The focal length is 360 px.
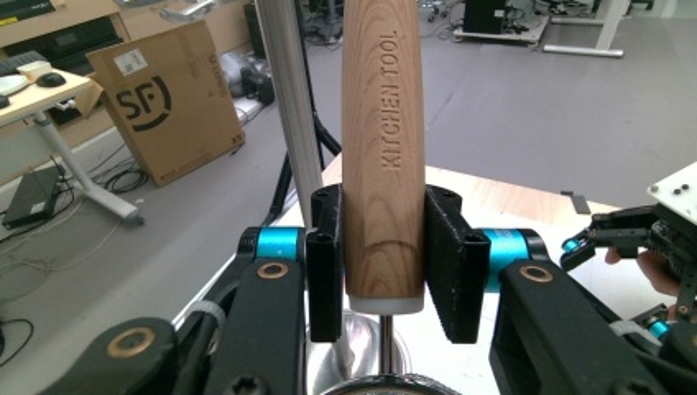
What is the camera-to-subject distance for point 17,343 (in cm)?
120.7

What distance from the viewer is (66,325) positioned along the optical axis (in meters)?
1.243

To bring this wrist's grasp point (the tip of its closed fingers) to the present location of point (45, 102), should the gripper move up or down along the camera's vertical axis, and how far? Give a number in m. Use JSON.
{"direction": "up", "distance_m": 0.324}

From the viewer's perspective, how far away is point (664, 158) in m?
1.657

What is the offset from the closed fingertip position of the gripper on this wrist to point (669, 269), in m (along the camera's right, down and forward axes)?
(0.306, 0.063, 0.235)

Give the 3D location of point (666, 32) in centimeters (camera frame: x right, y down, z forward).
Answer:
(258.3, -134.6, 288.7)

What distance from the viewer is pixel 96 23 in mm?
2185

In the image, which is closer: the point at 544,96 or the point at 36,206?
the point at 36,206

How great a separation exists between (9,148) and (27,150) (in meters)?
0.056

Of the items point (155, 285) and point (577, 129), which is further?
point (577, 129)

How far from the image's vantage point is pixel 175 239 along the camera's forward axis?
1.523m

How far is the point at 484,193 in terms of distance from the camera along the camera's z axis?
2.113 feet

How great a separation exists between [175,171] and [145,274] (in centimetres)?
63.0

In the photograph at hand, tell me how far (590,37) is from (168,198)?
3.359 metres

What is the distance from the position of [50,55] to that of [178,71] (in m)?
1.052

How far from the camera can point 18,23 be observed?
190.9cm

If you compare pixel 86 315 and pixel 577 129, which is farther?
pixel 577 129

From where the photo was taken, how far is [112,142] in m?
2.223

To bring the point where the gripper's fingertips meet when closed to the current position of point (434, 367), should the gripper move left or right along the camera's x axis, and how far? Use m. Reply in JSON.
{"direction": "right", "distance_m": 0.088}

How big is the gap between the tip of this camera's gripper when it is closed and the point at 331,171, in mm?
628

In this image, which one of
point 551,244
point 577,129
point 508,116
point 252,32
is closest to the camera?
point 551,244

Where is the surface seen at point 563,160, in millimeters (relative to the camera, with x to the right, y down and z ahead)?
(1031, -179, 1707)

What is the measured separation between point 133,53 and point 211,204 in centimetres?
71.6

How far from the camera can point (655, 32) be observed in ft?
9.543

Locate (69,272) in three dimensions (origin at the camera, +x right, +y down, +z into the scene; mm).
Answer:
(-1124, 301, 1425)

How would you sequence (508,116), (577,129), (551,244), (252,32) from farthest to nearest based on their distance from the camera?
(252,32)
(508,116)
(577,129)
(551,244)

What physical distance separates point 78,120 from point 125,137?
2.934 feet
